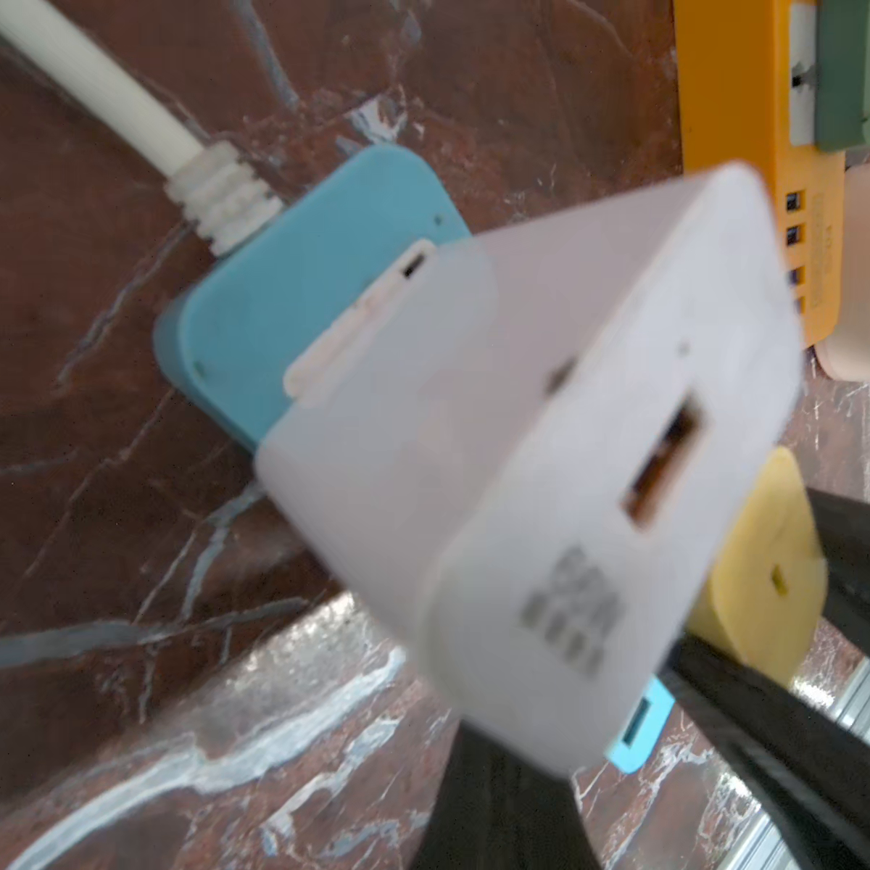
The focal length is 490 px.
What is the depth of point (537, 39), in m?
0.12
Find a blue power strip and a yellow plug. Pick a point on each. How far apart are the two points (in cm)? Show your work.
Blue power strip: at (295, 301), depth ≈ 7.2 cm
Yellow plug: at (763, 587), depth ≈ 7.6 cm
Difference in the image plane ≈ 8.2 cm
Depth difference = 7.6 - 7.2 = 0.4 cm
Straight-line distance = √(difference in the image plane² + depth difference²) = √(8.2² + 0.4²) = 8.2 cm
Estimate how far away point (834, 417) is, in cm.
27.3
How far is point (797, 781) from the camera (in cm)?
6.8
